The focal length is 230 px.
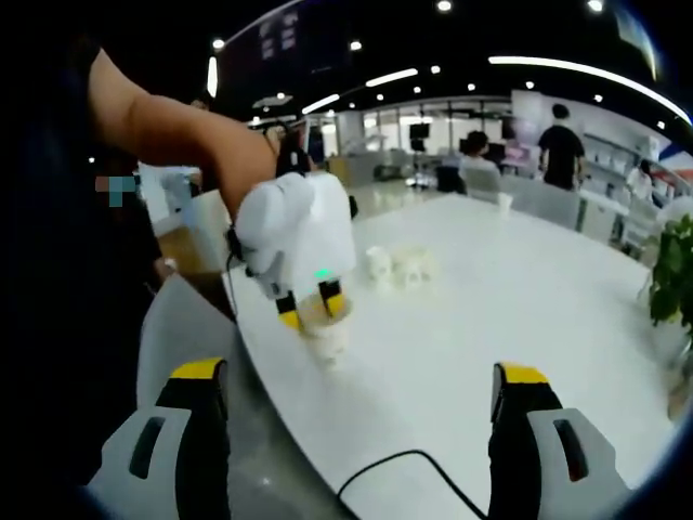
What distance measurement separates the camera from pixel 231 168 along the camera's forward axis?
0.197 m

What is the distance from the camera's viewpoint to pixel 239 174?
0.201 meters

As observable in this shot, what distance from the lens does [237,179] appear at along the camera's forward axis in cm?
20.1

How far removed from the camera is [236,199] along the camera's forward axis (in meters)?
0.205

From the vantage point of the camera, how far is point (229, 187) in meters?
0.201
